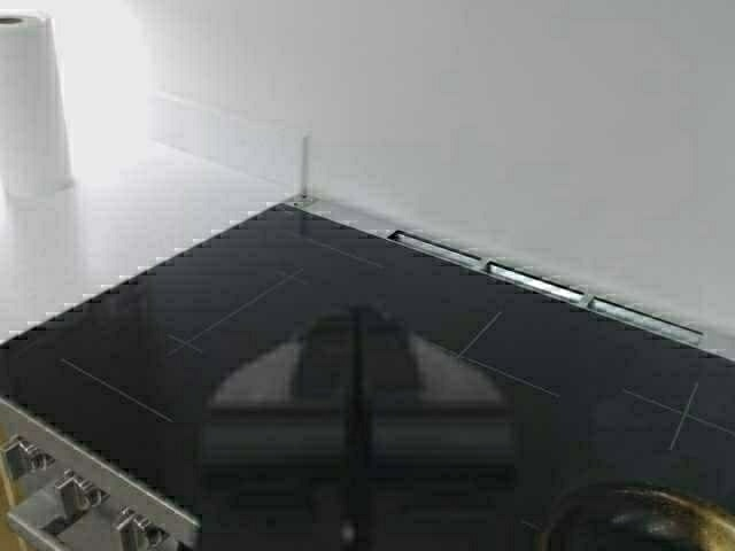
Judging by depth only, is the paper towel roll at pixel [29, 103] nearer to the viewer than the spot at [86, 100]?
Yep.
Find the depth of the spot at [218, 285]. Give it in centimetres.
96.0cm.
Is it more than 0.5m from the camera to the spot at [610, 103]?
Yep.
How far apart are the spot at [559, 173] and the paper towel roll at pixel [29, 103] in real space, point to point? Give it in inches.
27.9in.
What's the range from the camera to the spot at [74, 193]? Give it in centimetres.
113.5cm.
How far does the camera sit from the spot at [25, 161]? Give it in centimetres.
107.4cm.
